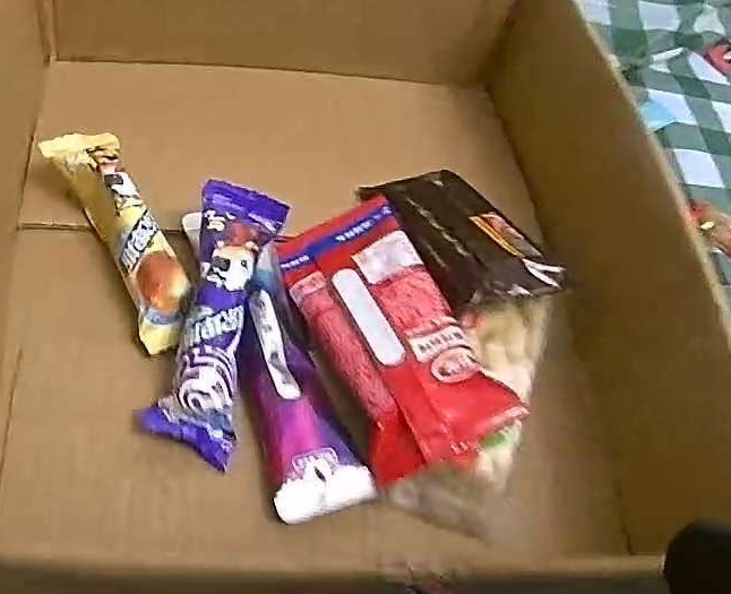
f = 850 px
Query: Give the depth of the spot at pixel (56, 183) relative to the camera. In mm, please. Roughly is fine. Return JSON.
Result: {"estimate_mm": 379}
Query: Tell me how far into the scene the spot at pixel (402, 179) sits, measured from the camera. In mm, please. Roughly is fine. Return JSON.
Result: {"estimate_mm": 435}
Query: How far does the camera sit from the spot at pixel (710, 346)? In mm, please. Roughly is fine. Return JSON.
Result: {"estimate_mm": 291}
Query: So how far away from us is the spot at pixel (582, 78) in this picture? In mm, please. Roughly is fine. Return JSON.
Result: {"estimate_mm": 392}
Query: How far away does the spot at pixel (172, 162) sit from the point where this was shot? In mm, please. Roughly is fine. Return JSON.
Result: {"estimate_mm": 409}
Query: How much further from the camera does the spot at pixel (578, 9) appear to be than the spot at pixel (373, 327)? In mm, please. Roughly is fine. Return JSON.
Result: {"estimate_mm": 55}
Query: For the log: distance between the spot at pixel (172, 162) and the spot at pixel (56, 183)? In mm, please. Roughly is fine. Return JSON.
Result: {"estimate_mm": 60}
